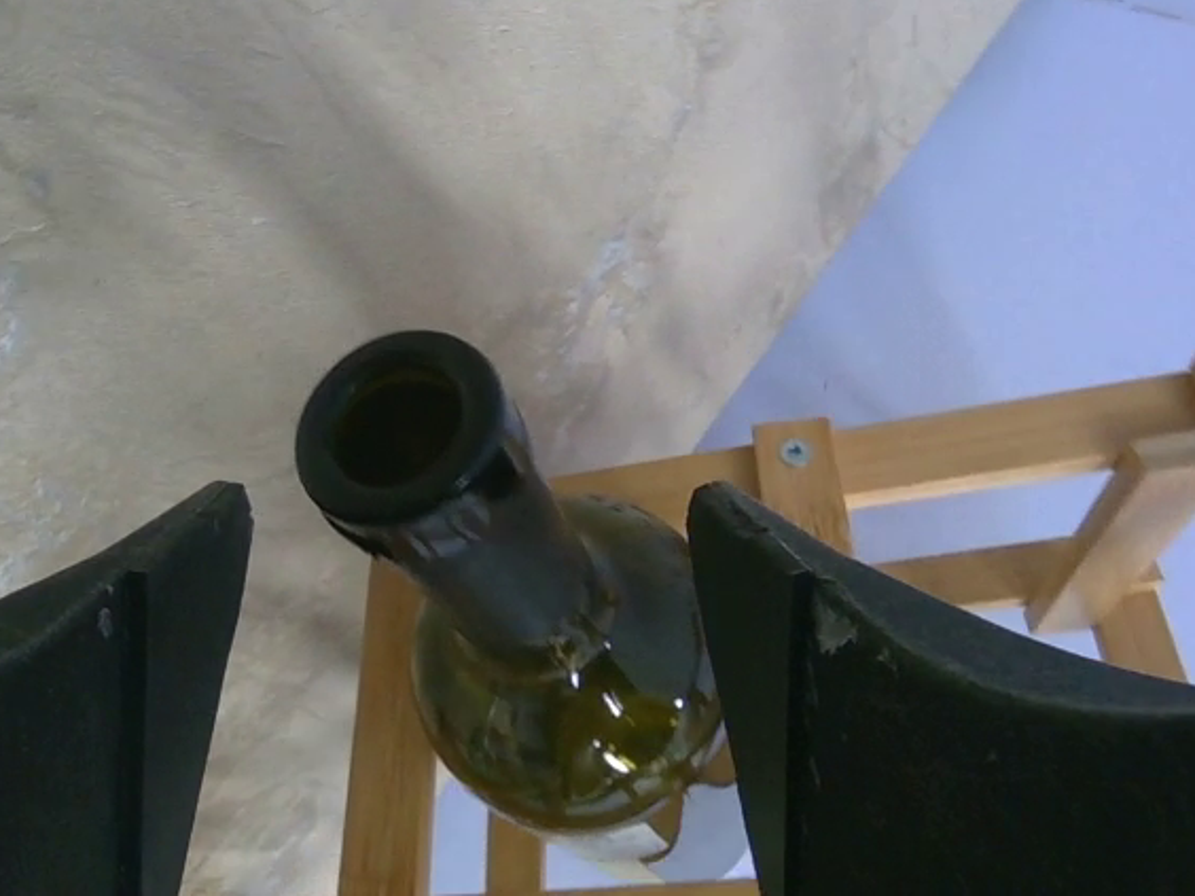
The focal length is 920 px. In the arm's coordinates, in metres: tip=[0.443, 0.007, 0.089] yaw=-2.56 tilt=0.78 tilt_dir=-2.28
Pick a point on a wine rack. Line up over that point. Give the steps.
Wine rack: at (1026, 435)
Where the gripper would land: (469, 496)
Offset right in the picture: about 0.137 m
Offset up in the picture: about -0.041 m (measured parallel to the ground, though from here the point appears above the landing spot)
Picture right, in the arm's axes = (cos(yaw), sin(yaw)) = (cos(-2.56), sin(-2.56)) = (-0.836, -0.549)
Picture up, in the arm's axes = (-sin(yaw), cos(yaw)) = (0.549, -0.836)
Move = offset right * picture right + offset up * picture up = 0.137 * (-0.836, -0.549) + (-0.041) * (0.549, -0.836) = (-0.137, -0.041) m
New position = tip + move = (0.443, 0.007) + (-0.137, -0.041) = (0.306, -0.034) m
Distance to move = sqrt((-0.137)^2 + (-0.041)^2) = 0.143 m
Lined up to begin with (within 0.02 m)? 0.143 >= 0.02, so no
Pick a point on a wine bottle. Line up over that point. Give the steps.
Wine bottle: at (560, 685)
Where the gripper would land: (469, 496)
Offset right in the picture: about 0.009 m
Offset up in the picture: about -0.048 m
Picture right, in the arm's axes = (cos(yaw), sin(yaw)) = (cos(-2.56), sin(-2.56)) = (-0.836, -0.549)
Picture up, in the arm's axes = (-sin(yaw), cos(yaw)) = (0.549, -0.836)
Move = offset right * picture right + offset up * picture up = 0.009 * (-0.836, -0.549) + (-0.048) * (0.549, -0.836) = (-0.034, 0.035) m
New position = tip + move = (0.443, 0.007) + (-0.034, 0.035) = (0.409, 0.042) m
Distance to move = sqrt((-0.034)^2 + 0.035^2) = 0.049 m
Lined up to begin with (within 0.02 m)? 0.049 >= 0.02, so no
